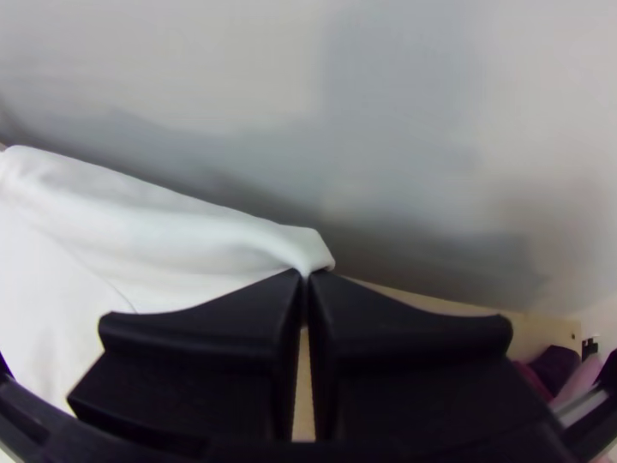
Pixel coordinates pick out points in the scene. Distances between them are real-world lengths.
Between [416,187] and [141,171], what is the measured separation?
25.8cm

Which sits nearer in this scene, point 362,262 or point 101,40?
point 101,40

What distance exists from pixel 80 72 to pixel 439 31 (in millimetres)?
265

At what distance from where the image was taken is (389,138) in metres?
0.181

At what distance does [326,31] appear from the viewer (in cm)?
12.5

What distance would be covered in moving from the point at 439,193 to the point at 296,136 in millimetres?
119

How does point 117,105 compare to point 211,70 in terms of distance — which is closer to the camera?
point 211,70

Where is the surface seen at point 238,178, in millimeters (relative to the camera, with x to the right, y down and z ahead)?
(-59, -44, 243)

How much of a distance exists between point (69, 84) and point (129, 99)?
78mm

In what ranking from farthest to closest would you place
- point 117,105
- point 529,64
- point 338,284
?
point 117,105 > point 529,64 > point 338,284

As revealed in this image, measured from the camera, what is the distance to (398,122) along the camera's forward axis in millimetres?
167

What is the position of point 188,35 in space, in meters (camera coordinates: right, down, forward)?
(-0.072, -0.114, 0.136)

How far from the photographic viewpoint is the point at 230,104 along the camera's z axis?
0.180 m

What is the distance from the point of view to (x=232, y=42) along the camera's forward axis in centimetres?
13.8

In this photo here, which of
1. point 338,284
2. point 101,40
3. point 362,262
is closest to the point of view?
point 338,284

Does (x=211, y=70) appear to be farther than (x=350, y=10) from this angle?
Yes

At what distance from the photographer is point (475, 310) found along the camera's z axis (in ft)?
0.735

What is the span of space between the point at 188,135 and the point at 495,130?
8.83 inches

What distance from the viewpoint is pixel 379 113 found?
165mm

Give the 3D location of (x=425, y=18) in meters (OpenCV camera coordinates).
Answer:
(0.058, -0.101, 0.106)

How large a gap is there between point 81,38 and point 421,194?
29.6cm

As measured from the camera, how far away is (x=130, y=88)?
0.577ft

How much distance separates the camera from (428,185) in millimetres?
209
